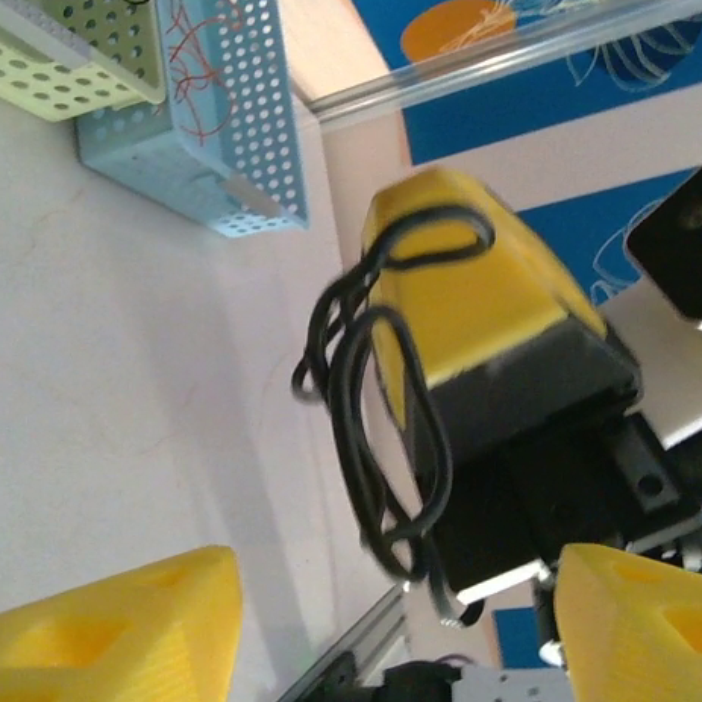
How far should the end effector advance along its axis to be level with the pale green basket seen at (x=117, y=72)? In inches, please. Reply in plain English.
The forward distance from the fingertips along the gripper's axis to the pale green basket seen at (x=117, y=72) is 11.5in.
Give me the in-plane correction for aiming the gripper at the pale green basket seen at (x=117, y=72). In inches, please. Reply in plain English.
To center the pale green basket seen at (x=117, y=72) on the tool axis, the gripper moves 6.1in to the left and 2.8in up.
